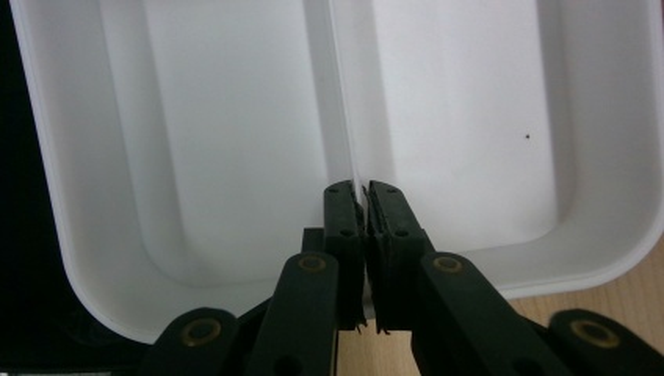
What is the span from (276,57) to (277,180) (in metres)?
0.058

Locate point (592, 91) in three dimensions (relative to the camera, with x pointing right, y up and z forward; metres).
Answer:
(0.120, 0.044, 0.155)

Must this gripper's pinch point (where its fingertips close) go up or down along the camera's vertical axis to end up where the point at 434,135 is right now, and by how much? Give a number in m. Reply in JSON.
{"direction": "up", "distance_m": 0.031}

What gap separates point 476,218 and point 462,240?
0.013 metres

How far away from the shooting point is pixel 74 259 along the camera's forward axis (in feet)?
0.387

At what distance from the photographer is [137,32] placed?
16.0cm

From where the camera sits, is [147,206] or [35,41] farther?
[147,206]

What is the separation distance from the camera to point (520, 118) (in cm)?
16.3

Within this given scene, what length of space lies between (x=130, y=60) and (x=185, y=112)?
3.6cm

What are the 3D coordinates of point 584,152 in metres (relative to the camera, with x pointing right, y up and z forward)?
(0.122, 0.017, 0.162)

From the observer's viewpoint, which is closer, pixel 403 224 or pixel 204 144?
pixel 403 224

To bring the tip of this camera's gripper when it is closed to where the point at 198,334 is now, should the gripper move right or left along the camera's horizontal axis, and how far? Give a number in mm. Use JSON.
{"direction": "left", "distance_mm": 29}

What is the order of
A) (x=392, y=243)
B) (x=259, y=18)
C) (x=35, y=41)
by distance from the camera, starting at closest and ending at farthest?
(x=392, y=243), (x=35, y=41), (x=259, y=18)

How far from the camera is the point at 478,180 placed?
6.41 inches

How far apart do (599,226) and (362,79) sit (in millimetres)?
128

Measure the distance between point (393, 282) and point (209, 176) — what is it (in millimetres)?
115

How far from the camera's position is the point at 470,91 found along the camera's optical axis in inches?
6.34

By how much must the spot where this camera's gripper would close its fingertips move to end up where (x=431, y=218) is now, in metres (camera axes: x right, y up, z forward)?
(0.039, -0.008, 0.051)

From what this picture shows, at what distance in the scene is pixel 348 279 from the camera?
7.9 centimetres

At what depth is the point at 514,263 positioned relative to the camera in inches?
5.77

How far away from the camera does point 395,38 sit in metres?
0.159

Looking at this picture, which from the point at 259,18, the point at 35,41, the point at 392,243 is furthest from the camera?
the point at 259,18

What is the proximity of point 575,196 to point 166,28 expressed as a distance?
0.698ft

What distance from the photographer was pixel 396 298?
0.260 feet

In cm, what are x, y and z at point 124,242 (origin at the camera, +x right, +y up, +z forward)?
(-9.6, -2.5, 15.7)

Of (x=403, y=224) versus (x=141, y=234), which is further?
(x=141, y=234)

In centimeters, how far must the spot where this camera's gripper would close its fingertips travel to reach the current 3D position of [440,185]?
6.7
